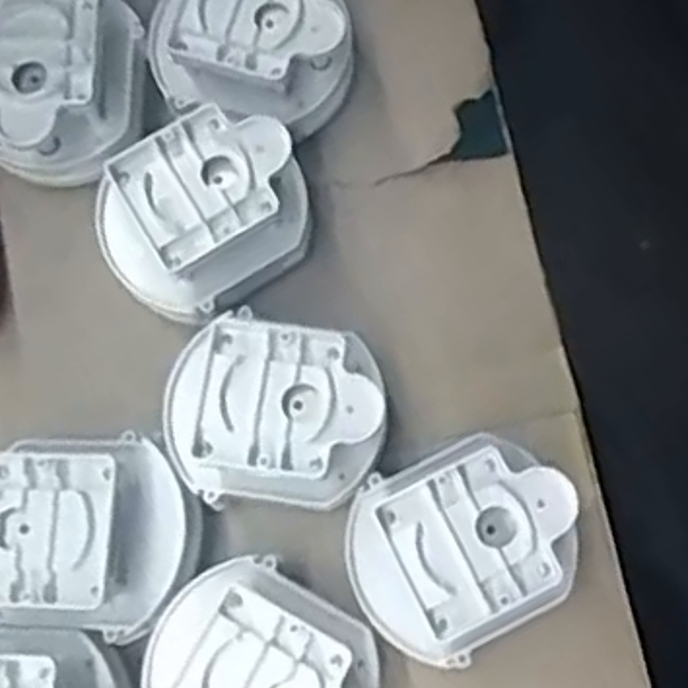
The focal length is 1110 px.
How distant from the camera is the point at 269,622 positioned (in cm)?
32.8

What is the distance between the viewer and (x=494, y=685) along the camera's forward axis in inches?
14.32

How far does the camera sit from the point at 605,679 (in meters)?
0.360

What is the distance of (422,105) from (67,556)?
201 mm

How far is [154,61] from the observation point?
0.384 meters

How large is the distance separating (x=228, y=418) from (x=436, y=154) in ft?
0.419

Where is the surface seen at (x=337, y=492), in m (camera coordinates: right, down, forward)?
(-0.002, 0.047, 0.355)

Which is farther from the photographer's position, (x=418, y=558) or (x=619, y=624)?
(x=619, y=624)

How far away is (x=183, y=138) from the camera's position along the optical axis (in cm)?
36.0

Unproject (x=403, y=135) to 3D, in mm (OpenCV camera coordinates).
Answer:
(22, -77, 401)

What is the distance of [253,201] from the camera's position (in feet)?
1.159

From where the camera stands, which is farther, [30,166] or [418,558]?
[30,166]

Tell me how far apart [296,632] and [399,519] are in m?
0.044

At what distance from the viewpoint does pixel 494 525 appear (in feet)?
1.078

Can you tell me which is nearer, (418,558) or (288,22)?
(418,558)

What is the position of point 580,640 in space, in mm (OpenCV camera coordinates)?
(77, 96, 363)

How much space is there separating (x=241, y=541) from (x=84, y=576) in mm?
60

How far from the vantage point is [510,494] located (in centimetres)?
32.9

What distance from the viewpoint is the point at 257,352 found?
34.2cm

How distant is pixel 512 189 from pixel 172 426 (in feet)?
0.478

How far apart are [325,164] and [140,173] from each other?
74 mm
